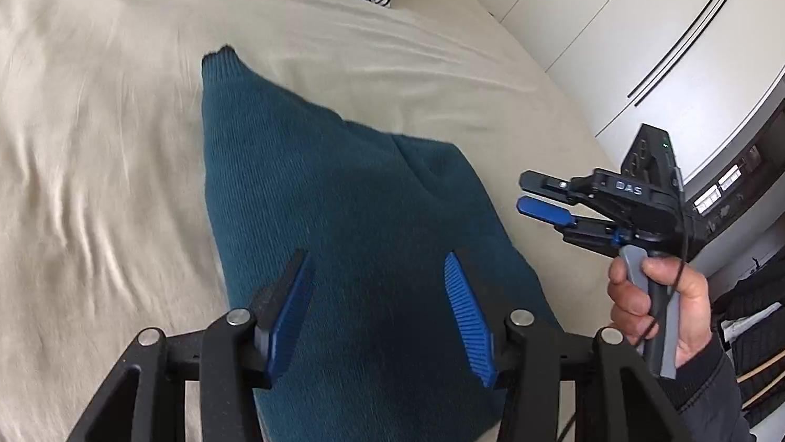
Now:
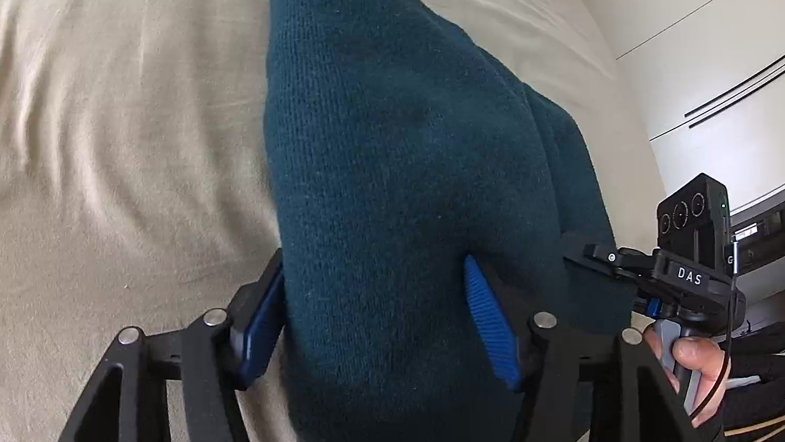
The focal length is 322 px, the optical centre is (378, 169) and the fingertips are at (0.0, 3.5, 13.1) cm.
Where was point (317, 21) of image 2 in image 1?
[229, 131]
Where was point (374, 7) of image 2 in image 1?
[264, 114]
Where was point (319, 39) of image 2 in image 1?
[232, 144]
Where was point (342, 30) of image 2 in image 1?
[246, 135]
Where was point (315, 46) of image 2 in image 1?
[230, 149]
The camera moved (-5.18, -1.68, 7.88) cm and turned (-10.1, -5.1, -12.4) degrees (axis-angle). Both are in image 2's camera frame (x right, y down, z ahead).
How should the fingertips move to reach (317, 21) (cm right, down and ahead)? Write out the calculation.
Same point in image 1: (229, 131)
Lens distortion: too large to triangulate
Estimated depth ≈ 11.6 cm
Right of the camera ≈ -2.4 cm
Down from the camera ≈ -5.8 cm
Offset = (right, down, depth) − fingertips = (-2.4, -5.8, 11.6) − (0.0, 3.5, 13.1) = (-2.4, -9.3, -1.5) cm
Would closing now pinch that exact spot? no
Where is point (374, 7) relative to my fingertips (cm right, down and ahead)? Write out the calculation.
Same point in image 1: (264, 114)
Lens distortion: too large to triangulate
Estimated depth ≈ 13.0 cm
Right of the camera ≈ -0.2 cm
Down from the camera ≈ -7.2 cm
Offset = (right, down, depth) − fingertips = (-0.2, -7.2, 13.0) − (0.0, 3.5, 13.1) = (-0.2, -10.7, -0.1) cm
Would closing now pinch that exact spot? no
